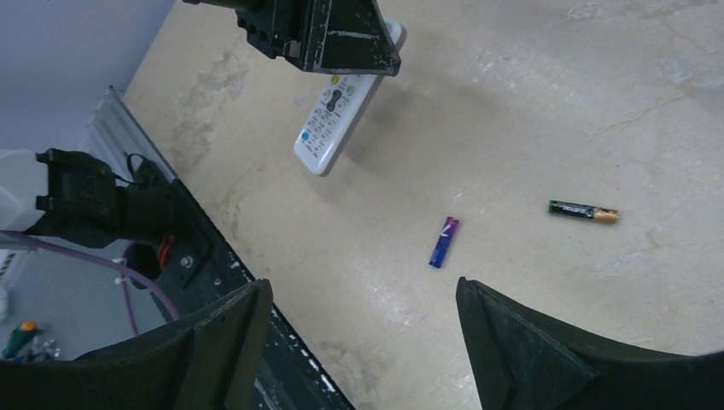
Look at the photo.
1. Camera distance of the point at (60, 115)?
That's 0.586 m.
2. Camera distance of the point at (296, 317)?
That's 0.370 m.
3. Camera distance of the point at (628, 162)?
That's 0.256 m.
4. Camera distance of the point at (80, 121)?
That's 0.609 m.
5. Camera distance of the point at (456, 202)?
That's 0.310 m.
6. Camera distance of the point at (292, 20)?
That's 0.217 m.
